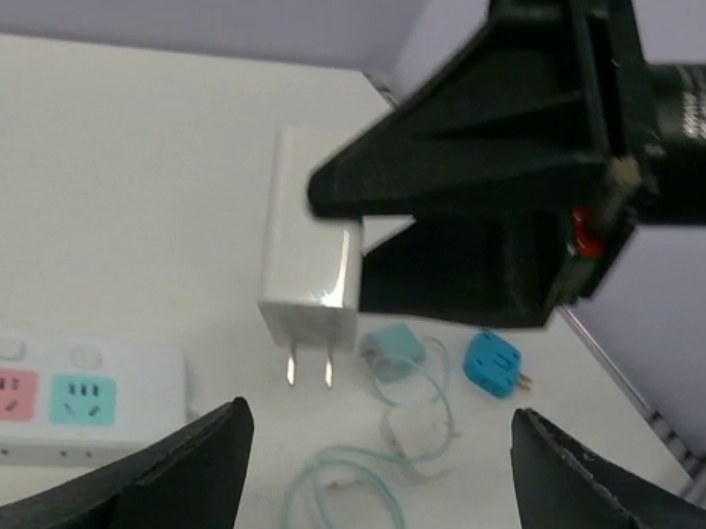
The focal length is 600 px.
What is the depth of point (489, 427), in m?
0.557
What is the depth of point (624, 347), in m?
0.774
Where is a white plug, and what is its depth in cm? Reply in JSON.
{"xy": [311, 257], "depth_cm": 16.8}
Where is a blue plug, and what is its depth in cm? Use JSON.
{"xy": [493, 361], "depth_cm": 59.2}
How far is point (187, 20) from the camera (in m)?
0.629
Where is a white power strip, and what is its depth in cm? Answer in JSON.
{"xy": [6, 397], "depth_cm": 33.1}
